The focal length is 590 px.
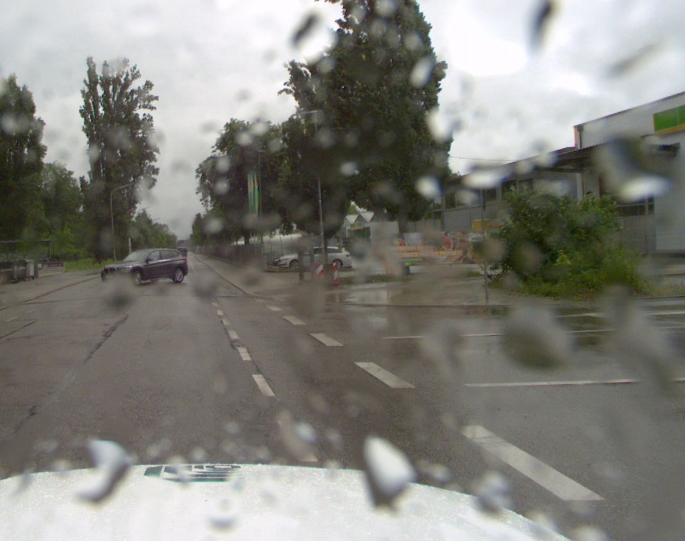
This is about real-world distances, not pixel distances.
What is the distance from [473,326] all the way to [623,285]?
6900 mm

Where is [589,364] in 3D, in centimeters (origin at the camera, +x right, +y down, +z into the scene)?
(269, 106, 798)

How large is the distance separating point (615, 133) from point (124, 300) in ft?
108

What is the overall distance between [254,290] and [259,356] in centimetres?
1287

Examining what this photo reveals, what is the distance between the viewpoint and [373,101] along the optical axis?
23036 millimetres

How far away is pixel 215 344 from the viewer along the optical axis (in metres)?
8.67

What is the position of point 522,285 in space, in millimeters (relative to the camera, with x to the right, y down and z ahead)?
(4574, 381, 18181)

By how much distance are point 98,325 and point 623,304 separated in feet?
40.9

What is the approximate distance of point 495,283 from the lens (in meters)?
19.3

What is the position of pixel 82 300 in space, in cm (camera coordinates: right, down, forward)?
(-744, 91, 1567)

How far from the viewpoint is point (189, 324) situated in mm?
10743

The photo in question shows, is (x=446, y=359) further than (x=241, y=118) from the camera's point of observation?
No

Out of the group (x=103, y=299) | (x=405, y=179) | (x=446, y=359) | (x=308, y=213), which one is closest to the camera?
(x=446, y=359)

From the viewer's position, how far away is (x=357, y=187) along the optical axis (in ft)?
81.7

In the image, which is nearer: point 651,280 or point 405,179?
point 651,280

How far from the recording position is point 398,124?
2369 centimetres

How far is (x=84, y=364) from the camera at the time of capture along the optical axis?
21.8ft

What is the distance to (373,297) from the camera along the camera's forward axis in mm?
17068

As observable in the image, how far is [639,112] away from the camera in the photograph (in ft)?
123

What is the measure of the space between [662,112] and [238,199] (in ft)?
90.5

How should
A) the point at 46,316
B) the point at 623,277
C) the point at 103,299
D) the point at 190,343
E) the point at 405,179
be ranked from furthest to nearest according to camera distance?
the point at 405,179 → the point at 623,277 → the point at 103,299 → the point at 46,316 → the point at 190,343

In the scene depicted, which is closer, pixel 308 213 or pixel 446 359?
pixel 446 359

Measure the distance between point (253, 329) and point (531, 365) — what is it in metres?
4.52
